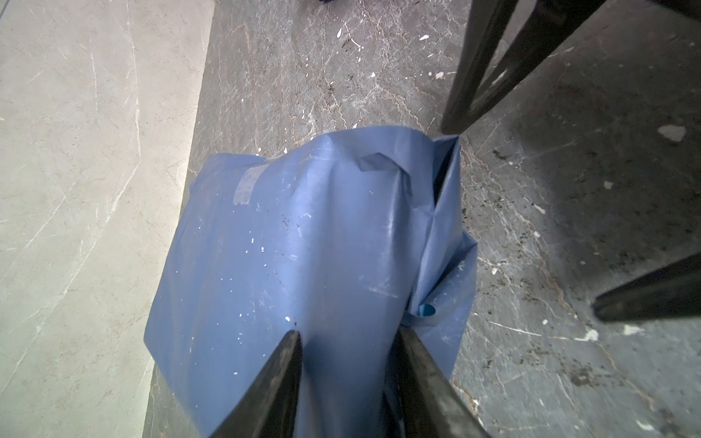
Query: Along the approach axis, how far is the dark blue sheet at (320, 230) ahead of the jaws in millimeters? Answer in JSON.
Result: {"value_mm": 22}
Query: Looking at the image, is the dark blue sheet situated on the gripper's left or right? Answer in JSON.
Result: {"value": "left"}
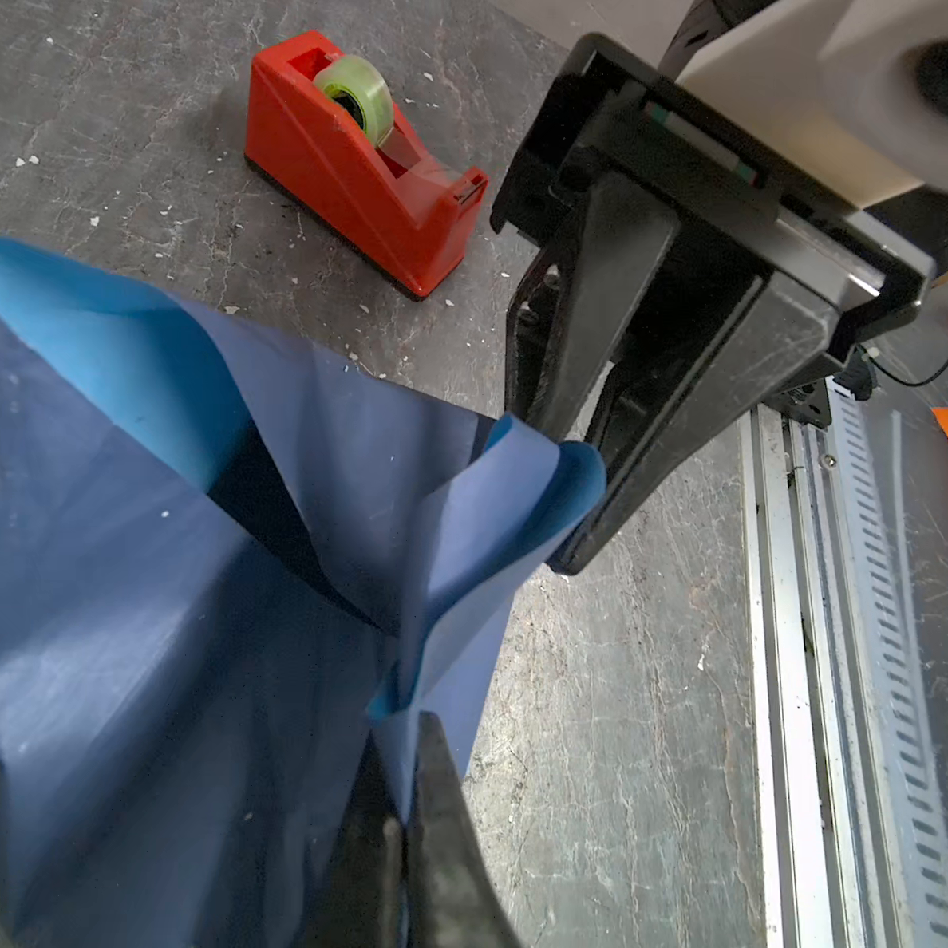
Query: Along the approach axis, how far is the red tape dispenser ahead of the jaws in millimeters? Answer in JSON.
Result: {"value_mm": 293}
Query: Looking at the image, is the red tape dispenser situated on the gripper's left or right? Answer in JSON.
Result: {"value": "left"}
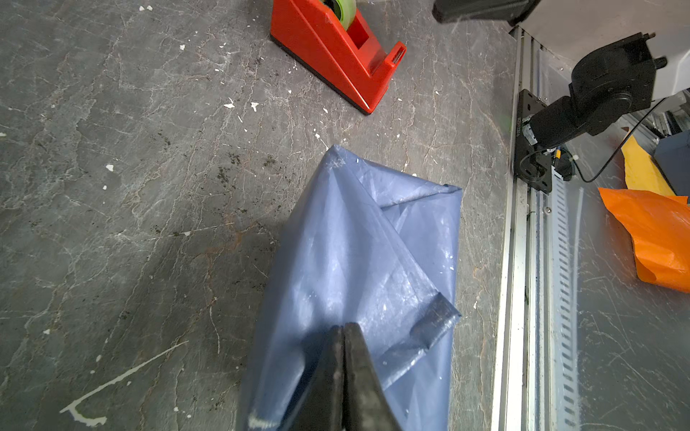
Query: Along the approach axis, how far is the red tape dispenser ahead of the jaws in millimeters? Answer in JSON.
Result: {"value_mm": 248}
Query: Looking at the image, is the red tape dispenser situated on the gripper's left or right? Answer in JSON.
Result: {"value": "left"}
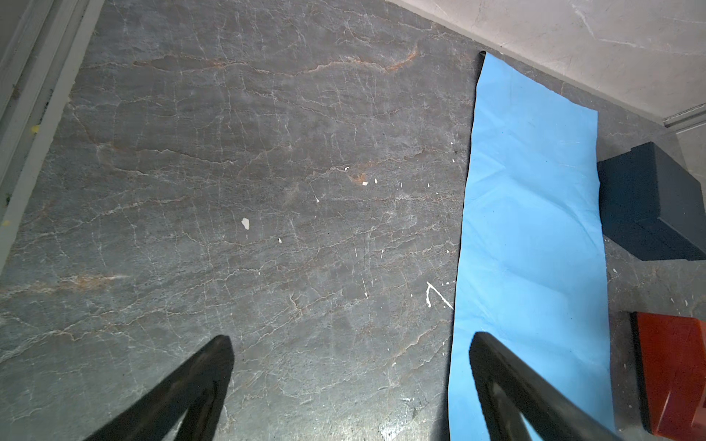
Query: Along the approach axis, how far is the paper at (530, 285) ahead of the jaws in millimeters? Answer in JSON.
Result: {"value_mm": 189}
Query: Looking at the image, is the paper situated on the gripper's left or right? Answer in JSON.
Result: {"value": "right"}
